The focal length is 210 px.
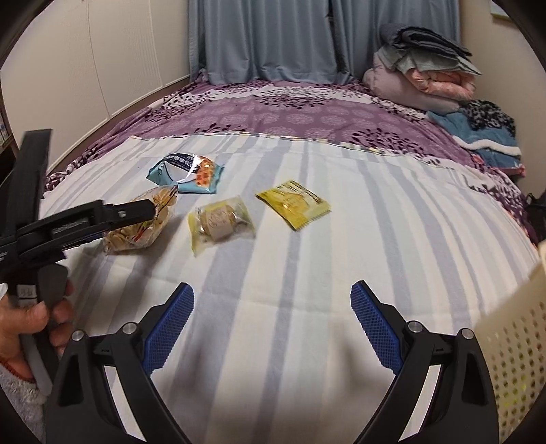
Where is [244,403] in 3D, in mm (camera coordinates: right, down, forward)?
(-19, 120, 102)

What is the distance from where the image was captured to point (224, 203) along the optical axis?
0.673 feet

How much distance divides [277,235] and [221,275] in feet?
0.224

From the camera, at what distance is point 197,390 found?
0.107m

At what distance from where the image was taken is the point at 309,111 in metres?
0.693

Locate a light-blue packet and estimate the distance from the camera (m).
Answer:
[191, 174], 0.278 m

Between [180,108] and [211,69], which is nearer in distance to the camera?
[180,108]

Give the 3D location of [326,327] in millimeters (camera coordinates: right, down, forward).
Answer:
(40, 76, 141)

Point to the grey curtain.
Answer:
(273, 41)

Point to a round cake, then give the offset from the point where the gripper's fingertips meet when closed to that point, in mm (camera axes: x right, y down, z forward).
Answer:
(220,220), offset (-49, -41, 62)

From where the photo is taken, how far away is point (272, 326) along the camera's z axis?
143 mm

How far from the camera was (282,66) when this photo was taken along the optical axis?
3.470 feet

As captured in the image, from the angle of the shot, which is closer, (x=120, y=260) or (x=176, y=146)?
(x=120, y=260)

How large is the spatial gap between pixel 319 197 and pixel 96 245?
11.73 inches

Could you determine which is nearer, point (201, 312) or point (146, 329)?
point (146, 329)

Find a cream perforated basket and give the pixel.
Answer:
[512, 342]

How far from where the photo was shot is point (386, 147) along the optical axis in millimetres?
523

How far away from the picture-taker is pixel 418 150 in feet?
1.739

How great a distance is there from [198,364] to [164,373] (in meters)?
0.030

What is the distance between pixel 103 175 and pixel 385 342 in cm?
54.7

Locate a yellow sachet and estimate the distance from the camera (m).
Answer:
(293,205), 0.223 m

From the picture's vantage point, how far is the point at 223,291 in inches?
6.47
